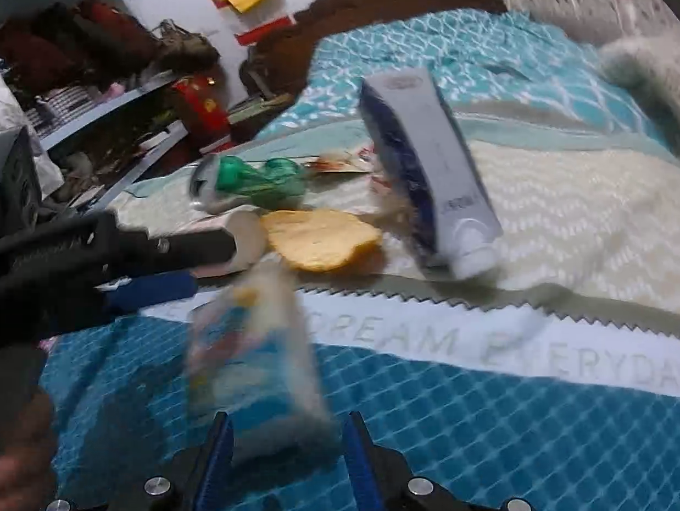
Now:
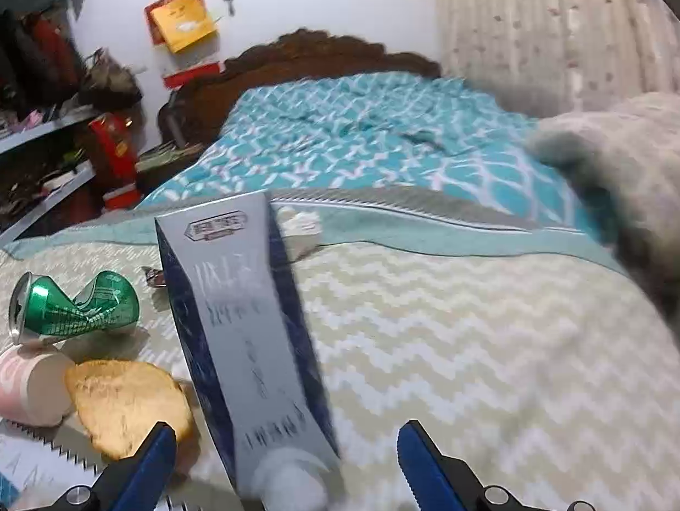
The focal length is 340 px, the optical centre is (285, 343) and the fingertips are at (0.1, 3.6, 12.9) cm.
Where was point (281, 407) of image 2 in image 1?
[462, 188]
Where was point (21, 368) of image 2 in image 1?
[213, 221]
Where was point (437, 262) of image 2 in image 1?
[535, 153]
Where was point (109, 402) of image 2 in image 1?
[299, 242]
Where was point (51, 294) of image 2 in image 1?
[239, 164]
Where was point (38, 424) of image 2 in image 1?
[227, 272]
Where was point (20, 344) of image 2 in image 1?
[206, 208]
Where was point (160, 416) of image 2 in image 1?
[347, 243]
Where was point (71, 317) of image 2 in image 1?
[259, 178]
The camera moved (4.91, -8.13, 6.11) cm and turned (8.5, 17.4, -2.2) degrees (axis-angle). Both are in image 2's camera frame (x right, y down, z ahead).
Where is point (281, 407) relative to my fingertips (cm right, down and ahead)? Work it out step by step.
In image 1: (462, 188)
Lens distortion: too large to triangulate
Depth by eye ~ 12.6 cm
Right of the camera = (x - centre x) * depth / focal length = (281 - 285) * 12.6 / 340 = -0.1 cm
Down from the camera = (y - centre y) * depth / focal length = (407 - 343) * 12.6 / 340 = 2.4 cm
From the fingertips = (right, down, depth) - fingertips = (-0.1, 2.4, 12.6) - (0.1, 3.6, 12.9) = (-0.2, -1.2, -0.3) cm
Between the fingers? maybe
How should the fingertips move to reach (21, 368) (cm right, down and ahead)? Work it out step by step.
In image 1: (213, 221)
Lens distortion: too large to triangulate
Depth by eye ~ 18.3 cm
Right of the camera ~ -18.4 cm
Down from the camera ~ 1.7 cm
From the fingertips = (right, down, depth) - fingertips = (-18.4, 1.7, 18.3) - (0.1, 3.6, 12.9) = (-18.5, -1.9, 5.4) cm
Between the fingers? no
